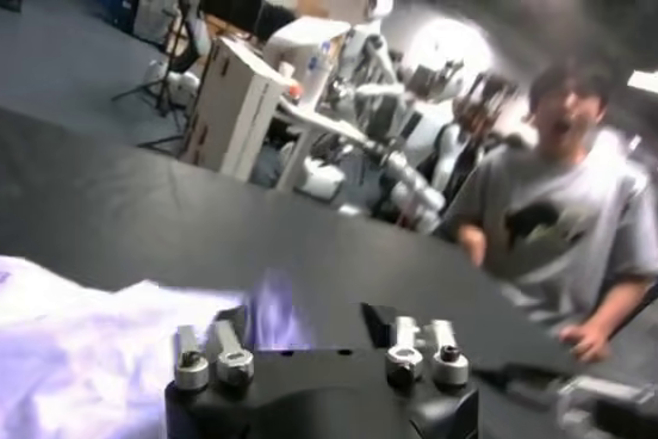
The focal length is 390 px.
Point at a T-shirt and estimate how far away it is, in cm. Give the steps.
Location: (566, 217)
Edge pixels: (498, 150), (615, 277)
Apparent size = √((615 − 498)² + (277 − 150)²) = 173 px
Actual size ≈ 48.7 cm
Depth = focal length × actual size / apparent size = 390 × 48.7 / 173 = 109.8 cm
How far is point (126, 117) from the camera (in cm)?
289.9
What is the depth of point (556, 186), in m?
1.103
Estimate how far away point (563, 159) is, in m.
1.094
